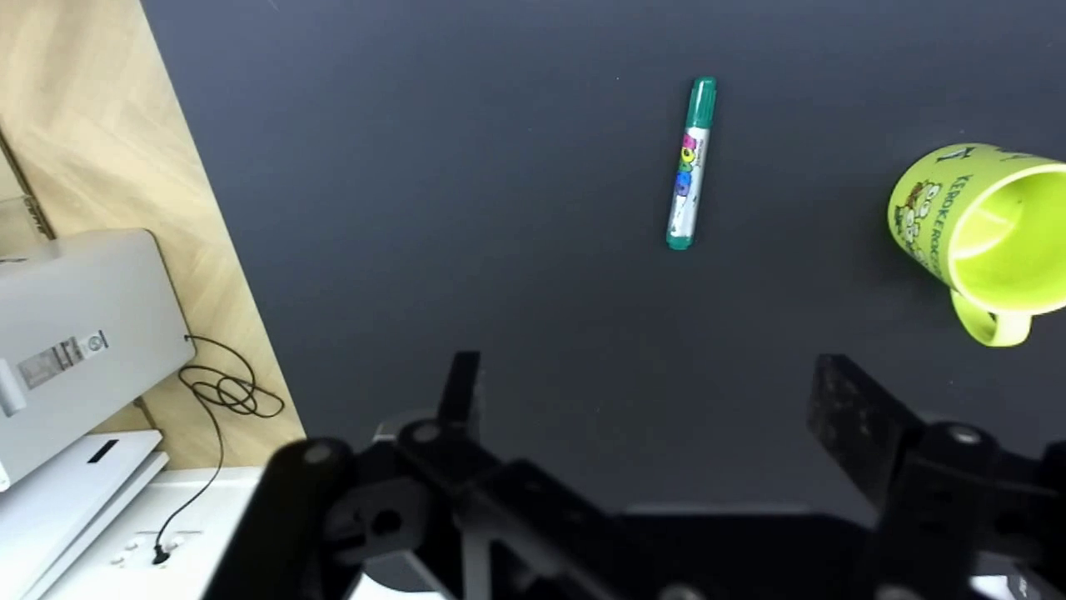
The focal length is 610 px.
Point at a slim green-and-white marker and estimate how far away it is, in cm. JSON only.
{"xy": [691, 163], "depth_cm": 42.1}
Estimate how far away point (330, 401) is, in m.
0.565
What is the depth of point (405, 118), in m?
0.457
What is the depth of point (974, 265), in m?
0.411
